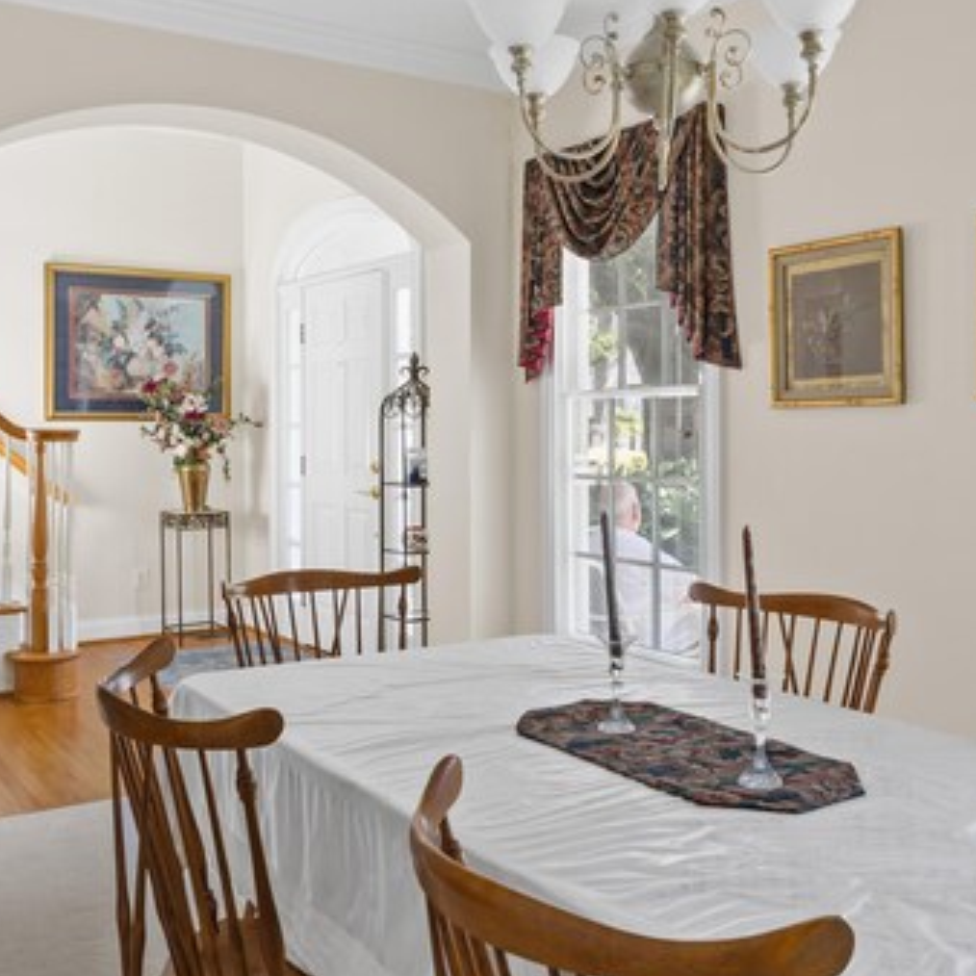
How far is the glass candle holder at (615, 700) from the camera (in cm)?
229.1
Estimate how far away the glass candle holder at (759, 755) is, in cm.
191.0
